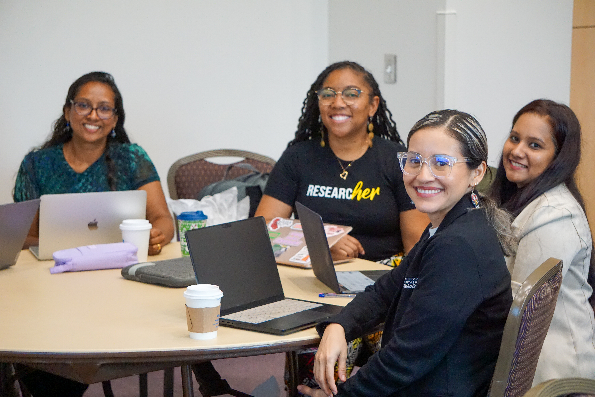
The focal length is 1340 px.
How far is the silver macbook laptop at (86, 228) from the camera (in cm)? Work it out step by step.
Edge pixels: (39, 223), (145, 218)
Actual size parallel to the image plane: about 30.1 cm
Apparent size = sqrt((145 - 39)^2 + (223 - 218)^2) = 106 px
Depth = focal length * actual size / apparent size = 1340 * 30.1 / 106 = 380.5 cm
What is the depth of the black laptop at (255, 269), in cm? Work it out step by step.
Edge pixels: (204, 227), (296, 331)
Actual size parallel to the image plane: about 34.8 cm
Apparent size = sqrt((296 - 204)^2 + (331 - 227)^2) = 139 px
Depth = focal length * actual size / apparent size = 1340 * 34.8 / 139 = 335.5 cm
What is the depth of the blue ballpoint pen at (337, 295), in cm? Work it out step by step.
Edge pixels: (318, 294), (355, 295)
Actual size parallel to the image plane: about 9.7 cm
Apparent size = sqrt((355 - 318)^2 + (295 - 294)^2) = 37 px
Depth = focal length * actual size / apparent size = 1340 * 9.7 / 37 = 351.3 cm
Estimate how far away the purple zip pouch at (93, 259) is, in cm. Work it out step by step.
Edge pixels: (53, 258), (137, 251)
Actual size parallel to the image plane: about 23.5 cm
Apparent size = sqrt((137 - 53)^2 + (258 - 251)^2) = 84 px
Depth = focal length * actual size / apparent size = 1340 * 23.5 / 84 = 374.9 cm
